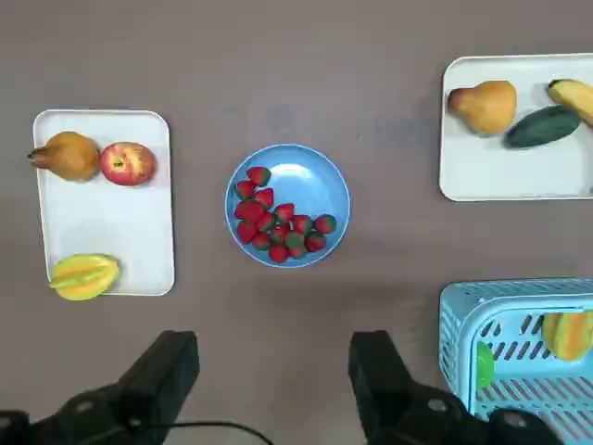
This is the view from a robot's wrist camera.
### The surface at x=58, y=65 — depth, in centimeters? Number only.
56.2

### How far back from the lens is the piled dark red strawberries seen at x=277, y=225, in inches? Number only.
22.5

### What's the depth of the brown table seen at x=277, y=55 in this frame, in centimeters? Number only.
55.3

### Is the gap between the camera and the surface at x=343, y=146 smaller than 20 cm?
no

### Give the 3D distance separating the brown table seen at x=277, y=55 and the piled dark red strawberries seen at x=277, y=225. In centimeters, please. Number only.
26.5

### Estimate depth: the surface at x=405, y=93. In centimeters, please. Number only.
55.8

